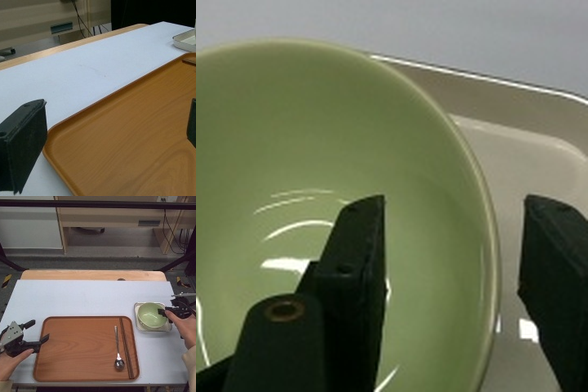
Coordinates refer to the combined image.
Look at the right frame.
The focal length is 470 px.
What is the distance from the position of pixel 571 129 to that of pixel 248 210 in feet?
0.373

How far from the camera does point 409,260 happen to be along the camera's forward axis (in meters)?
0.139

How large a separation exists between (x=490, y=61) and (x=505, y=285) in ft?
0.303

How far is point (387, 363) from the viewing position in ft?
0.475

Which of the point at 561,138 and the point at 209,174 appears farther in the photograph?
the point at 561,138

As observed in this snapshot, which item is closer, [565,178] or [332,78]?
[332,78]

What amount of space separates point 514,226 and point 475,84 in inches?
2.06

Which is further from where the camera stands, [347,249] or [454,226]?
[454,226]

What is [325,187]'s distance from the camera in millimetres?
149

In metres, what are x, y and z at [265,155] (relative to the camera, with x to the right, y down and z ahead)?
(-0.038, -0.012, 0.145)

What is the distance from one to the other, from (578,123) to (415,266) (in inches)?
3.01

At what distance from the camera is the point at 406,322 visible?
14.5cm

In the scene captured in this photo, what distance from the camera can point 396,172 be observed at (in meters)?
0.133

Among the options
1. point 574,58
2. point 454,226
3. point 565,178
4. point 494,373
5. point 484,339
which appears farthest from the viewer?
point 574,58

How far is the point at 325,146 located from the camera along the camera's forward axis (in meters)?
0.141

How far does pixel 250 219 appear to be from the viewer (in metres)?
0.155

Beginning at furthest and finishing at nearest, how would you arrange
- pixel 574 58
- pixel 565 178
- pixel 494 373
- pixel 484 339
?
pixel 574 58
pixel 565 178
pixel 494 373
pixel 484 339

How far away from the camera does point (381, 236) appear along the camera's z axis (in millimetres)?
89

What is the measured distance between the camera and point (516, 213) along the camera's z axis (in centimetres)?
16.1

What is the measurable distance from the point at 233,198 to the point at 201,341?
0.148 feet

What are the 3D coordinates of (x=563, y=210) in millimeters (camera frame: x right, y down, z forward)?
(34, 3, 90)

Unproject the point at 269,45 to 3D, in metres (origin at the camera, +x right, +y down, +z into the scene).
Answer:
(-0.031, -0.038, 0.120)

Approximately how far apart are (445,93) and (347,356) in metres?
0.122
